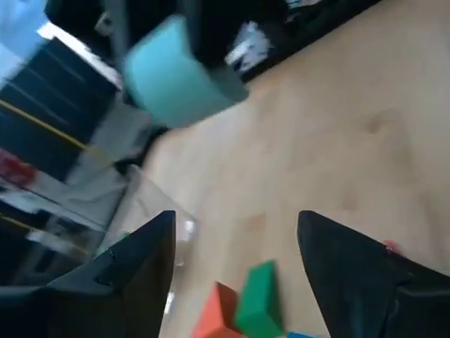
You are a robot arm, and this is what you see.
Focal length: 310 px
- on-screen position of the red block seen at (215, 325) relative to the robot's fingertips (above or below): Below.
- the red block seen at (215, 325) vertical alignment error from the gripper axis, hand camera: Down by 14.6 cm.
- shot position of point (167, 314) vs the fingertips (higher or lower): Lower.
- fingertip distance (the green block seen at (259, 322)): 15.9 cm.
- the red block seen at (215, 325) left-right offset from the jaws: Left by 1.0 cm.
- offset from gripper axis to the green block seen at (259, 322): Right by 2.4 cm, then down by 13.3 cm.
